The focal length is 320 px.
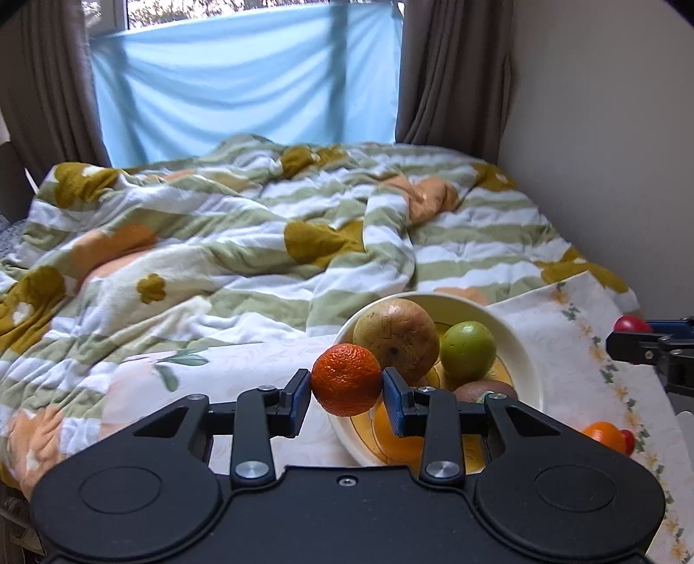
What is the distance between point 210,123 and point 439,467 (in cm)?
143.8

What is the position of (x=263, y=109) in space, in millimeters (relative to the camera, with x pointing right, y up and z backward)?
(-348, 797, -1131)

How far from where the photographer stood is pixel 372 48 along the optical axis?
40.24 inches

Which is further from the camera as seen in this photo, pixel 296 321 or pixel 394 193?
pixel 394 193

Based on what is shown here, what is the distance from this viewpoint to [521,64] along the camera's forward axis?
84.0 centimetres

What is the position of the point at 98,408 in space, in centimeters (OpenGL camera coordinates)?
(-42.0, -17.9, -40.4)

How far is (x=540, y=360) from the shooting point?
0.989ft

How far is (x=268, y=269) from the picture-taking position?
2.093 ft

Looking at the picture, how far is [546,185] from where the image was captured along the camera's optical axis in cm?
94.2

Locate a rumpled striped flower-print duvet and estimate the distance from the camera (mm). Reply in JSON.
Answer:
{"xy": [217, 243], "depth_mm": 633}

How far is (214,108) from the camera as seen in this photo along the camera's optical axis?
107.3cm

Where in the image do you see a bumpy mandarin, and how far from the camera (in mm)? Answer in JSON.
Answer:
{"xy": [346, 378], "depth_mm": 131}

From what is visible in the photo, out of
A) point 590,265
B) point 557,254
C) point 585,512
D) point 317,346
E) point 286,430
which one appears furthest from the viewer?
point 557,254

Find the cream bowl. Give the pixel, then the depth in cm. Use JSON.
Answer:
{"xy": [517, 354], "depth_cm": 27.7}

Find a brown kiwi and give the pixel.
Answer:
(484, 389)

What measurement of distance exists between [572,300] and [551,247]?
43.4cm

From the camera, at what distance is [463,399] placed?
0.233 metres

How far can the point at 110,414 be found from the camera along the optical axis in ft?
0.785

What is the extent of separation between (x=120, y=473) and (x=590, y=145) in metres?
1.140

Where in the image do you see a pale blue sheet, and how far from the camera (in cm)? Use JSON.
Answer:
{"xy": [243, 87], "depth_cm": 104.2}

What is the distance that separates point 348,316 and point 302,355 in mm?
212
